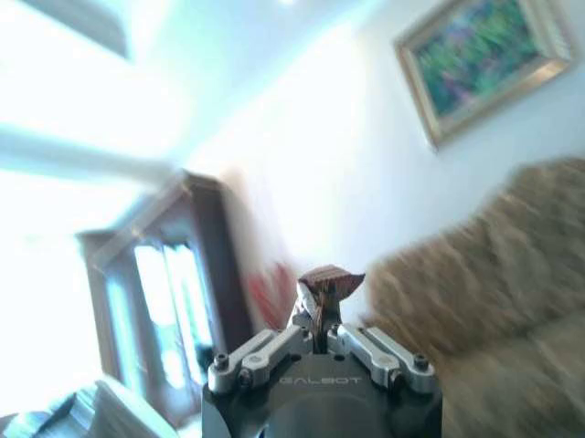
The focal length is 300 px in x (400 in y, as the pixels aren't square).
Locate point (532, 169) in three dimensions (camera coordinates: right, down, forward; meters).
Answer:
(1.327, -0.225, 1.648)

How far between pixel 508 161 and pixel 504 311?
725 millimetres

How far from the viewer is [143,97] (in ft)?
7.742

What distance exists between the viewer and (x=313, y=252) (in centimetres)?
242.5

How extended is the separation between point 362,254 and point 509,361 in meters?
1.088

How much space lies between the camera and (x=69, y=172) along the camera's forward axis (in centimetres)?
247.4

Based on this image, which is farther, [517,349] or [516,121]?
[516,121]

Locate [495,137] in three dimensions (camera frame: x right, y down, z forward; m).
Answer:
(1.247, -0.399, 1.832)

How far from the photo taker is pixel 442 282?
167.3 centimetres

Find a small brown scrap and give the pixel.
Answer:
(330, 282)

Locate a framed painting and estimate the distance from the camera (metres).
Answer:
(481, 63), 1.871 metres

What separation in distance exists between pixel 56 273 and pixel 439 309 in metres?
3.642

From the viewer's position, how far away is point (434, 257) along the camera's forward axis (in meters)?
1.725

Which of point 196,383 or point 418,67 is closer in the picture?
point 418,67

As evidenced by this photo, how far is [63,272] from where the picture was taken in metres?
3.178

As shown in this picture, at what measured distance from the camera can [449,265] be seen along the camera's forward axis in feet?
5.492

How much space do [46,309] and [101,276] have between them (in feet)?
1.680

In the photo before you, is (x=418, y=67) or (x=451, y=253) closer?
(x=451, y=253)

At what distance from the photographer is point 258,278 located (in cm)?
245.9
